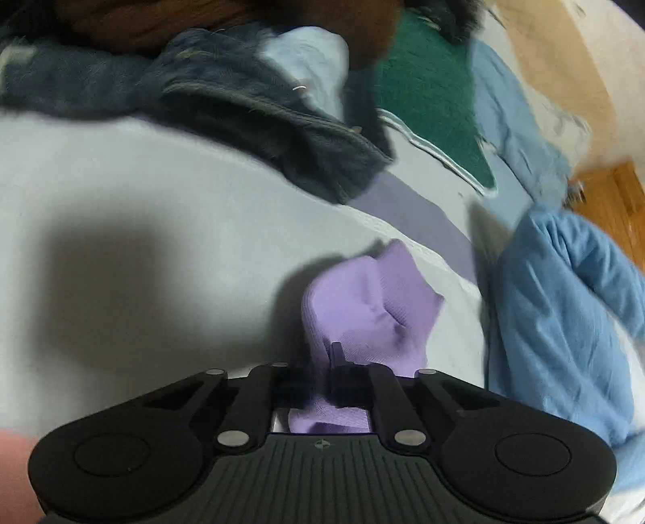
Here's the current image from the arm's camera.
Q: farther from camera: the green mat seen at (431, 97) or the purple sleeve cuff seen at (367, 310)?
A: the green mat
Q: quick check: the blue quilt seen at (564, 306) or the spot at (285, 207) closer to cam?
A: the spot at (285, 207)
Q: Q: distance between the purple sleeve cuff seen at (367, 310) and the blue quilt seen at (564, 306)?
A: about 220 mm
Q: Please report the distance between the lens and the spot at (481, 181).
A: about 366 mm
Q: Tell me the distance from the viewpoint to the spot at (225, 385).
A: about 84 mm
